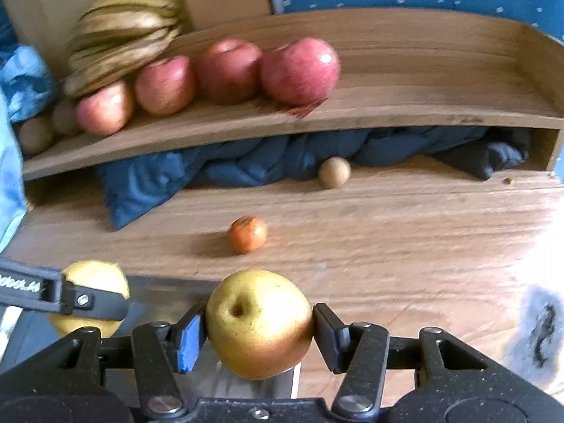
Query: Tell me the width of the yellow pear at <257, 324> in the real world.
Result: 4.4cm
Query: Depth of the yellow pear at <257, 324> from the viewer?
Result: 12.0cm
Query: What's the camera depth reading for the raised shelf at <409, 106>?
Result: 24.5cm
